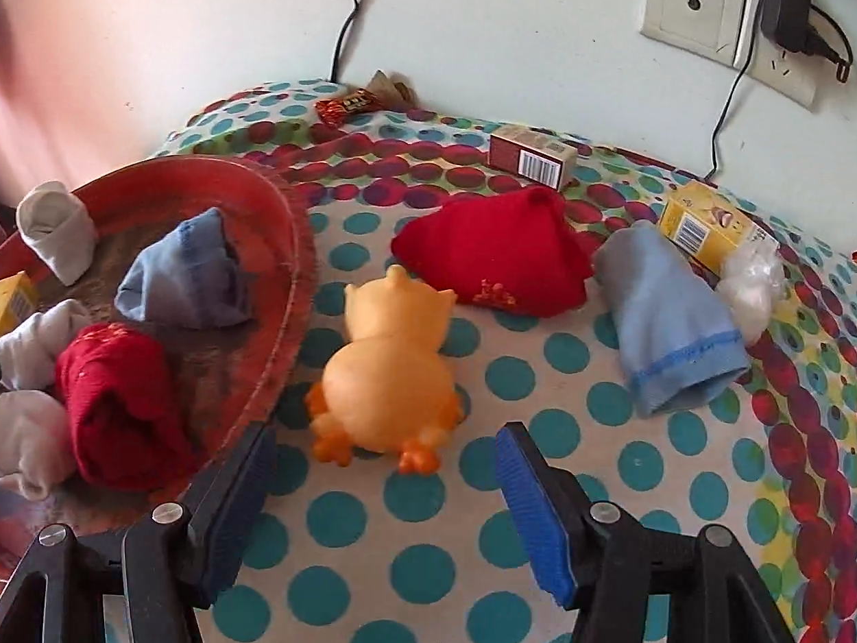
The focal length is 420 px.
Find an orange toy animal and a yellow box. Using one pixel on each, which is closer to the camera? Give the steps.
Orange toy animal: at (384, 395), depth ≈ 14.6 cm
Yellow box: at (700, 219), depth ≈ 21.4 cm
Compare the depths: 14.6 < 21.4
Answer: orange toy animal
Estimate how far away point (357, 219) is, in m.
0.273
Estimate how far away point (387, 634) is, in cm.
12.4
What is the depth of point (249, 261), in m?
0.253
